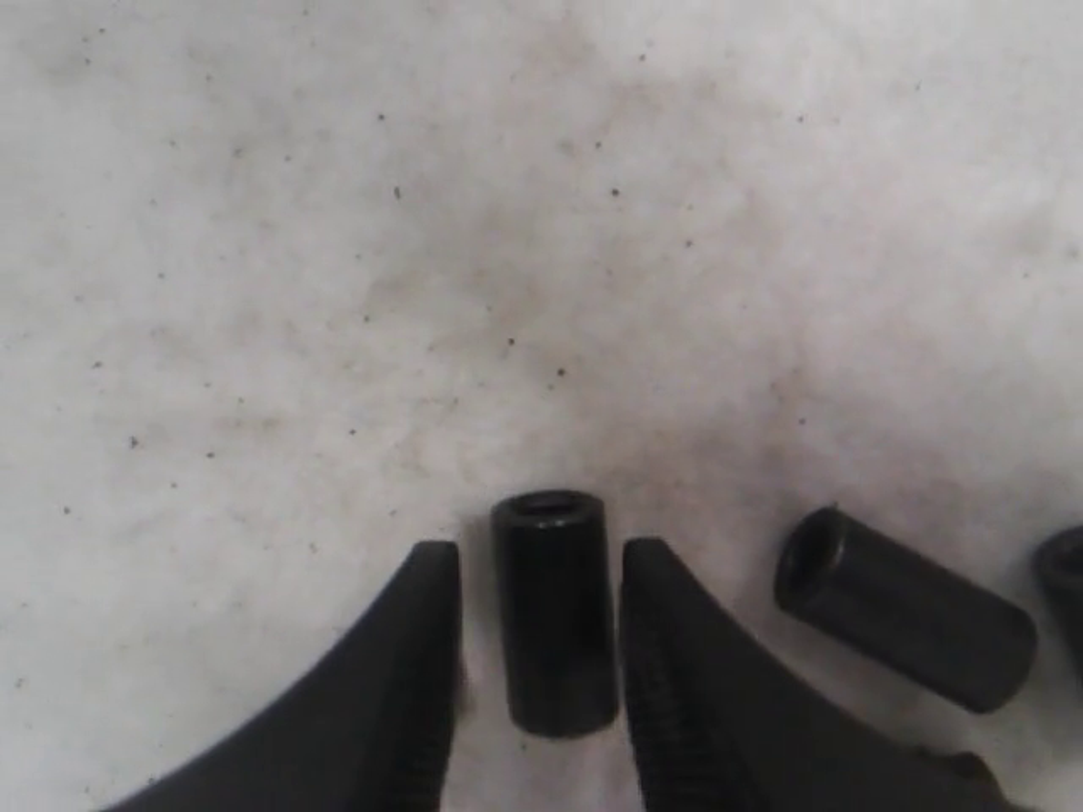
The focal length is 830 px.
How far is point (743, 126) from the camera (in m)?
0.127
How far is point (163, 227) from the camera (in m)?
0.131
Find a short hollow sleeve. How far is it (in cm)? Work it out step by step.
Location: (554, 613)
Endpoints: (544, 490), (567, 738)
Size in the image = sqrt((567 - 544)**2 + (738 - 490)**2) = 249 px
Actual size ~ 3.6 cm
Depth = focal length * actual size / size in the image = 830 * 3.6 / 249 = 12.0 cm
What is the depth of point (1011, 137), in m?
0.126
